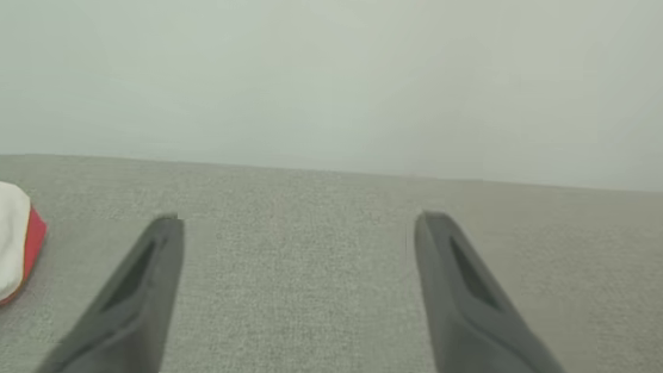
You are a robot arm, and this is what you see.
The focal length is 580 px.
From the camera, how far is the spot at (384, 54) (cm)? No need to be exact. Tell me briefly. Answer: Its depth is about 59 cm.
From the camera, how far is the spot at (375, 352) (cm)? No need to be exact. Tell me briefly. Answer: Its depth is about 27 cm.
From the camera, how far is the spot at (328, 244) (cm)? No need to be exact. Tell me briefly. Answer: Its depth is about 35 cm.
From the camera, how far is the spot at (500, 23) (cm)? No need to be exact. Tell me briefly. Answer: Its depth is about 58 cm.
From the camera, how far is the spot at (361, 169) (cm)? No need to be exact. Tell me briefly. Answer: Its depth is about 63 cm.
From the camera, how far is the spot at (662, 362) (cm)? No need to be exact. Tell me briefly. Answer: Its depth is about 28 cm.
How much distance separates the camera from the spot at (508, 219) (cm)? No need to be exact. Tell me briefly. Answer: It's about 40 cm away.
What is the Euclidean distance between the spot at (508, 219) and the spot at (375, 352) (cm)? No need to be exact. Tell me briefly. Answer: It's about 18 cm.
